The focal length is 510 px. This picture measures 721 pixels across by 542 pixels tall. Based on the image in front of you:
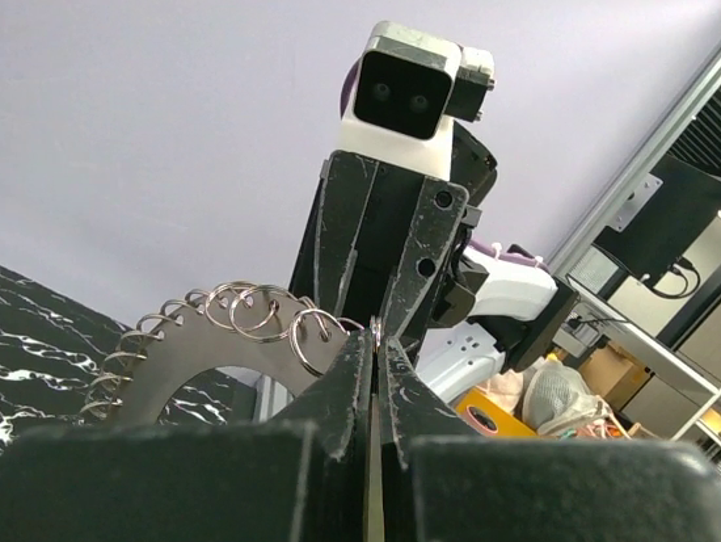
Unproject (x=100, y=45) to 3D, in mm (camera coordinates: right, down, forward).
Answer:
(-329, -286, 664)

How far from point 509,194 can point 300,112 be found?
342 millimetres

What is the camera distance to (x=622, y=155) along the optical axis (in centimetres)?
79.8

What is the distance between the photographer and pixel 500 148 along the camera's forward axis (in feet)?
2.53

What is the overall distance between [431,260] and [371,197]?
0.130ft

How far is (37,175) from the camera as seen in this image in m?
0.71

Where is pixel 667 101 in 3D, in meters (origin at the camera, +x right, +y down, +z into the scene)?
(0.480, -0.264, 0.774)

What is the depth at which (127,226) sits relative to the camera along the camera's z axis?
0.74m

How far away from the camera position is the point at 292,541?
3.2 cm

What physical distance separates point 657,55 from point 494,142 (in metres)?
0.28

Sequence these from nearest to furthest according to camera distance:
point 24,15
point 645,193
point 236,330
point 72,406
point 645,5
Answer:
point 236,330 < point 72,406 < point 24,15 < point 645,5 < point 645,193

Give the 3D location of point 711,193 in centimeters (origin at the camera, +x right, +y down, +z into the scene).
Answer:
(61.3, -13.6, 86.0)

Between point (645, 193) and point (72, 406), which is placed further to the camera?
point (645, 193)

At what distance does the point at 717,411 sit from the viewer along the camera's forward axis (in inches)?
147.19

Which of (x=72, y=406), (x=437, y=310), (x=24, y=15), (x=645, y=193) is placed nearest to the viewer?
(x=437, y=310)

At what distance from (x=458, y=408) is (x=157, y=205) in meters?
0.61

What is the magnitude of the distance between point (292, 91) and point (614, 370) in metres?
4.26

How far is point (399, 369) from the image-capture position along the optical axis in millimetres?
109

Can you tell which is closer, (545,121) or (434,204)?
(434,204)

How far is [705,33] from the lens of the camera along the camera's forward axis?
744 mm

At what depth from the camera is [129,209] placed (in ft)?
2.41

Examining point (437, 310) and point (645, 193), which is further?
point (645, 193)

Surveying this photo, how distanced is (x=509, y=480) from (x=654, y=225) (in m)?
1.01
